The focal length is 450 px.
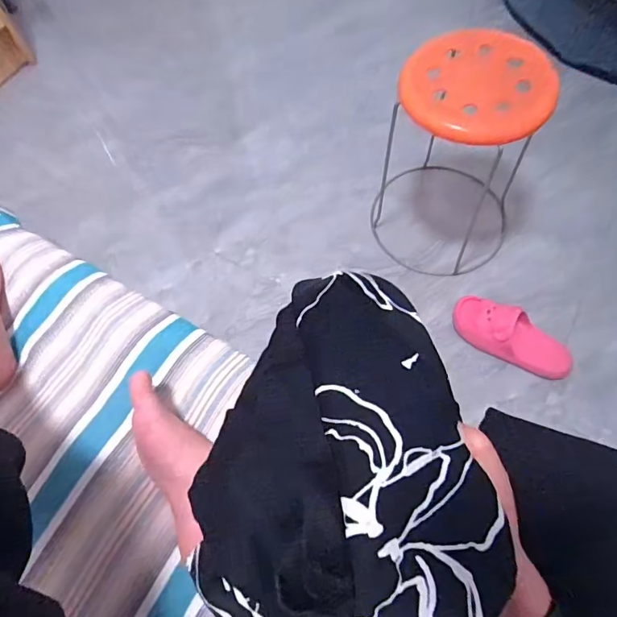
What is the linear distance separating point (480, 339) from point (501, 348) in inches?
1.97

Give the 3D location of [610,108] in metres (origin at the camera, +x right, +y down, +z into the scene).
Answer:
(0.939, -0.623, 1.397)

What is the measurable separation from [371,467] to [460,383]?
90.7 centimetres

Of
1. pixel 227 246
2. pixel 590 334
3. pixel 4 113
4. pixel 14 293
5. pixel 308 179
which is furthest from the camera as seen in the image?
pixel 4 113

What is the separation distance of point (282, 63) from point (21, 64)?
966mm

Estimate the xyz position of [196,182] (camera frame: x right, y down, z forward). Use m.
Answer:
(-0.344, -0.389, 1.383)

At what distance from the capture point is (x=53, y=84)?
1.66m

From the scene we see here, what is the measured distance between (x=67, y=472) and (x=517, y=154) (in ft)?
3.79

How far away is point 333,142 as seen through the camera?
141.5cm

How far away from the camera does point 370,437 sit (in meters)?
0.22

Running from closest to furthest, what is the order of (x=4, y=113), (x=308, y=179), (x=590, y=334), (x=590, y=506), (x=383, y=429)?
(x=383, y=429) < (x=590, y=506) < (x=590, y=334) < (x=308, y=179) < (x=4, y=113)

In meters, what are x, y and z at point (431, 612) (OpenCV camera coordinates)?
(0.055, 0.135, 0.199)

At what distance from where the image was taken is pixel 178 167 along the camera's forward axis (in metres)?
1.42

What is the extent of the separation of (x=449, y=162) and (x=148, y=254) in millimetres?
878

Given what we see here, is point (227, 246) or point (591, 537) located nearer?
point (591, 537)

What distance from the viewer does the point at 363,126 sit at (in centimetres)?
143.2

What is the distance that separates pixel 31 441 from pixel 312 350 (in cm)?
39.0

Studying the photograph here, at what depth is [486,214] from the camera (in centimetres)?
123.7

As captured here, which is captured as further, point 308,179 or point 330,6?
point 330,6

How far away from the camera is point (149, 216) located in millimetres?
1334

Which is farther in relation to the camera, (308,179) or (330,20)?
(330,20)

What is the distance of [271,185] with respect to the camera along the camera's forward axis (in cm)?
135.2

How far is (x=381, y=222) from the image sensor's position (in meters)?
1.28
